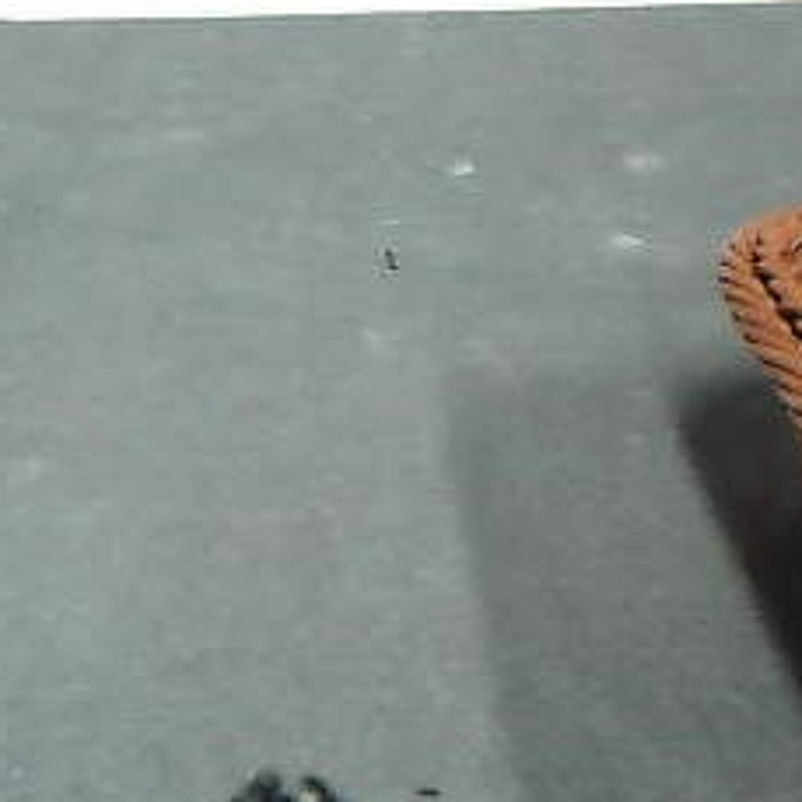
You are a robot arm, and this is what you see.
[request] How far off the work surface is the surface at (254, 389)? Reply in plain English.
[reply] Relative to the work surface, the height of the surface at (254, 389) is 0.0 cm.
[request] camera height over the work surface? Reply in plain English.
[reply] The lens's height over the work surface is 21.3 cm.
